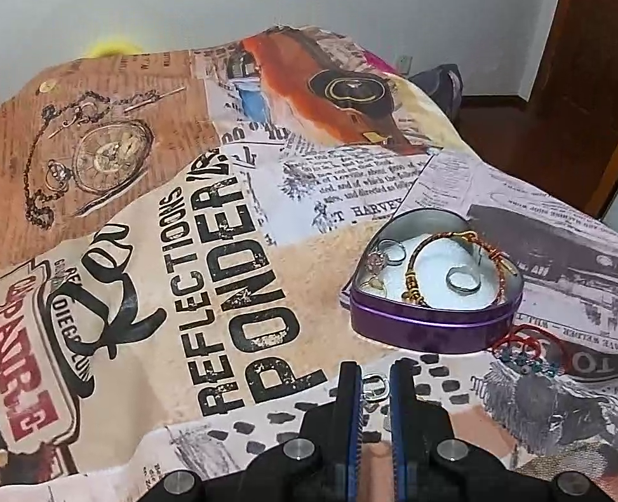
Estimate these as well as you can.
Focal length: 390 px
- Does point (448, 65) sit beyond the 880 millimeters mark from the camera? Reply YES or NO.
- YES
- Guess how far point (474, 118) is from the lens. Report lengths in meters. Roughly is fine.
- 1.82 meters
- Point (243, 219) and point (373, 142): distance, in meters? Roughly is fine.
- 0.37 meters
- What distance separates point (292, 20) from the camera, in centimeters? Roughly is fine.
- 131 centimeters
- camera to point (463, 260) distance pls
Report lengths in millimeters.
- 240 millimeters
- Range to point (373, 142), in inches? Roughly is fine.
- 23 inches
